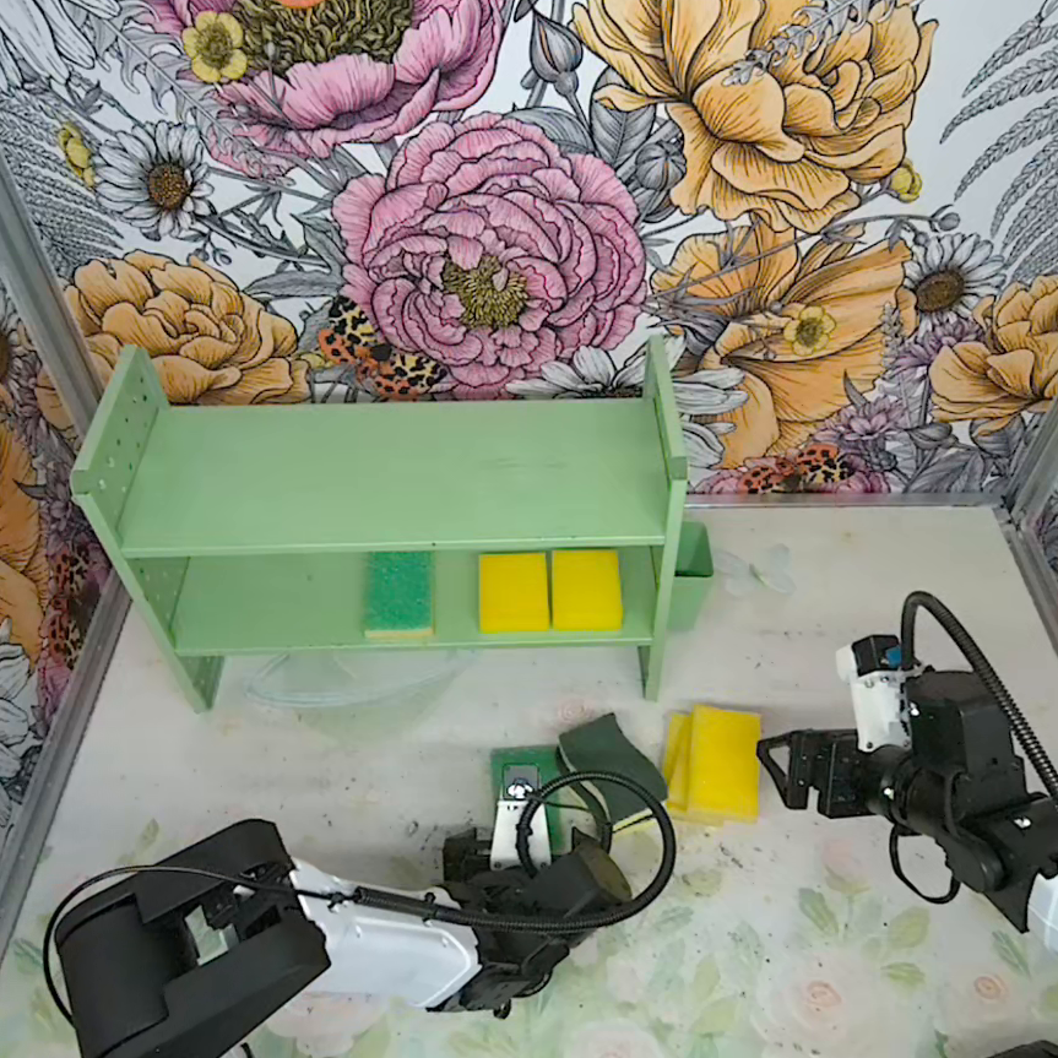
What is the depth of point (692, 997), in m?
0.838
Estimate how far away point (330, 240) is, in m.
1.009
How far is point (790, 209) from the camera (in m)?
0.984
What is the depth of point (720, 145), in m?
0.938
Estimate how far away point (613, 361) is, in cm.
112.2
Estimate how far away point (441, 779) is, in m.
0.985
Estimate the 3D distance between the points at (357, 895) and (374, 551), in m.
0.514
